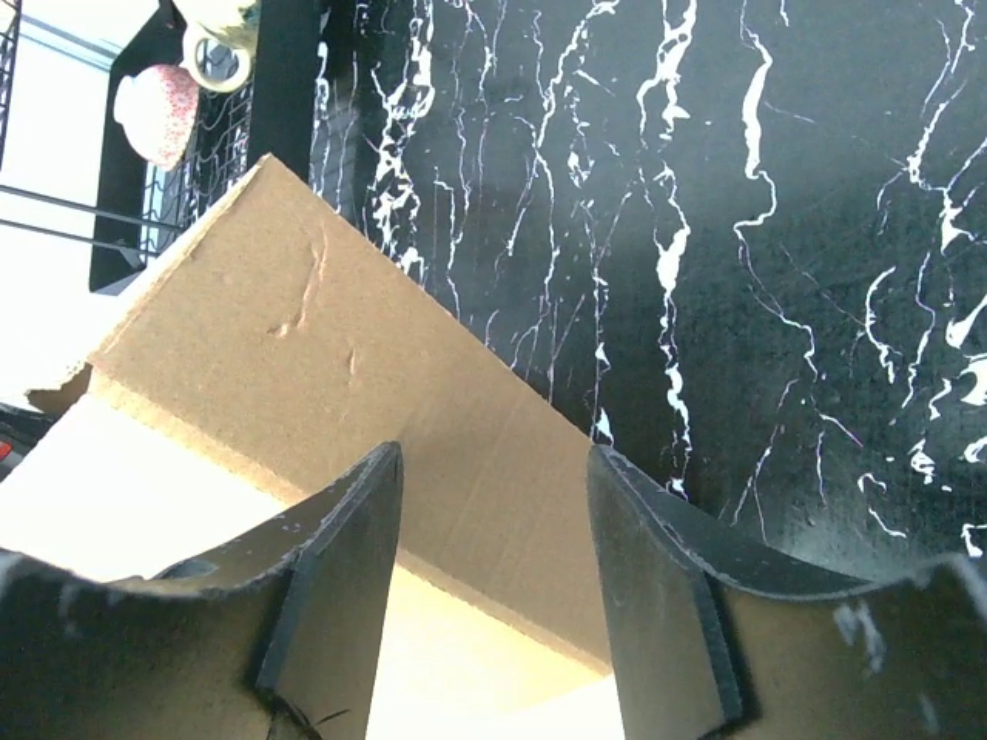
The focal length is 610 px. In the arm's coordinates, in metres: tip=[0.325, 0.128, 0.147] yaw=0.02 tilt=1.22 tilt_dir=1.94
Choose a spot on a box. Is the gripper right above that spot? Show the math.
Box: at (272, 350)
Spot straight below the gripper: (721, 472)
Offset right in the picture ≈ -0.028 m
Offset up in the picture ≈ 0.024 m
Picture right, in the arm's axes = (cos(yaw), sin(yaw)) = (cos(0.02), sin(0.02)) = (1.000, 0.020)
Picture up, in the arm's axes = (-sin(yaw), cos(yaw)) = (-0.020, 1.000)
Move = offset right × picture right + offset up × picture up = -0.028 × (1.000, 0.020) + 0.024 × (-0.020, 1.000) = (-0.028, 0.023) m
Target = tip + move = (0.325, 0.128) + (-0.028, 0.023) = (0.297, 0.151) m
Length of the move = √((-0.028)² + 0.023²) = 0.036 m
Lined up (within 0.02 m)? 0.036 ≥ 0.02, so no
